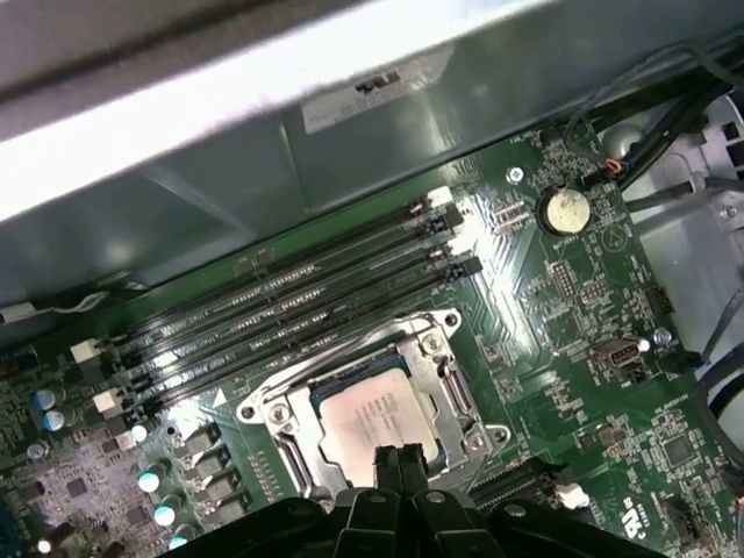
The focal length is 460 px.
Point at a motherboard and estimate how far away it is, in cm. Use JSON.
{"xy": [477, 314], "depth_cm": 20.2}
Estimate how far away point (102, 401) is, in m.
0.17
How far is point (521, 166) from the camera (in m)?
0.20
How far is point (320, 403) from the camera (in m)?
0.19
